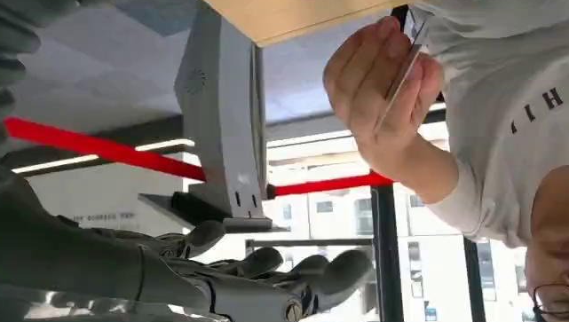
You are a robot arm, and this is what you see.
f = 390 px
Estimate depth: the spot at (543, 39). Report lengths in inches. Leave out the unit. 25.2
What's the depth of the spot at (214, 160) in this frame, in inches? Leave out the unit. 48.2
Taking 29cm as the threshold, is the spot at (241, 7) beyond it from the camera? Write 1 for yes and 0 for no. 1
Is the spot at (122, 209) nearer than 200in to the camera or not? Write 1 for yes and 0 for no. 1
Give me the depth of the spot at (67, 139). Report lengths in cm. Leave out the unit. 85.4
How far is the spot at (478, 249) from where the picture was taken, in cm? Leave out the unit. 300.3
